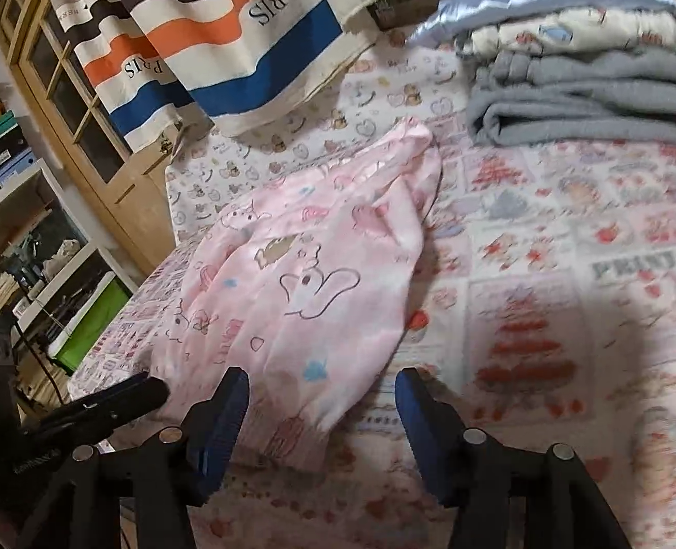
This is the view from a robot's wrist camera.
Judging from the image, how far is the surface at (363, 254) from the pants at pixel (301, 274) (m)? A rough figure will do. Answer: around 0.04 m
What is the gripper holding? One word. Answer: Nothing
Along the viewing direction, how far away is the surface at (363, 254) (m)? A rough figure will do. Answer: around 0.17 m
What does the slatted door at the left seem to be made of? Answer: It seems to be made of wood with dark panes.
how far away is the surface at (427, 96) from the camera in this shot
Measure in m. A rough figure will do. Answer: around 0.42 m
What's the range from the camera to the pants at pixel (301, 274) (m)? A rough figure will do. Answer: around 0.18 m
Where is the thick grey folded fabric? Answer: On the bed, at the bottom of a stack
